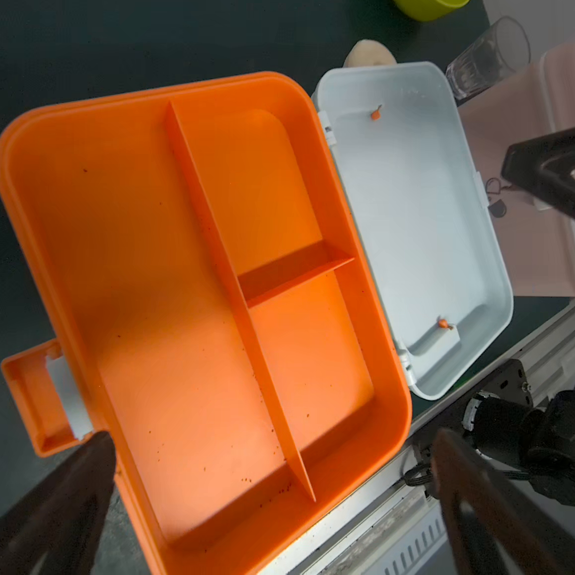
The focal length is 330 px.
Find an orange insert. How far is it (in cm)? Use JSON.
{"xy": [174, 199], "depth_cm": 17.2}
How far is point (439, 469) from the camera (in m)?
0.10
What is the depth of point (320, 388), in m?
0.20
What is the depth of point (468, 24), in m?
0.46
